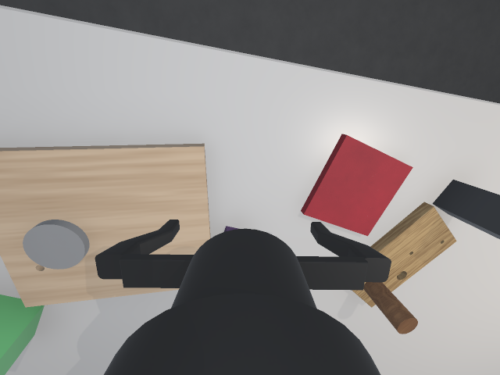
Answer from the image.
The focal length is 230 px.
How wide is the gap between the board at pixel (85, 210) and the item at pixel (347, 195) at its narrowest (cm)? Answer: 10 centimeters
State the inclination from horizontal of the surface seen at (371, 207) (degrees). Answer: 0 deg
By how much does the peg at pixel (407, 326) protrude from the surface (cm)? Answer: 6 centimeters
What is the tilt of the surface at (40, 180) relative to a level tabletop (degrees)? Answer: 0 deg
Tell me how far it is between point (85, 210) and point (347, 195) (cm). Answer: 24 centimeters
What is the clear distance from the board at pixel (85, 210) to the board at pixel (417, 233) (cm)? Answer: 15 centimeters
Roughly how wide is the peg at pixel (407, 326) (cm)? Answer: 2 centimeters
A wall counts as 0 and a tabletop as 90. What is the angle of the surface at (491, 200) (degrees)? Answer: 0 deg
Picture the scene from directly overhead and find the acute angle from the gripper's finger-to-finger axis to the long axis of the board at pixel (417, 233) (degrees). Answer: 46 deg
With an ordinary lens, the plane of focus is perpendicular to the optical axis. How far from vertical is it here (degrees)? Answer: 67 deg
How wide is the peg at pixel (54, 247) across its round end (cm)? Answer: 4 centimeters
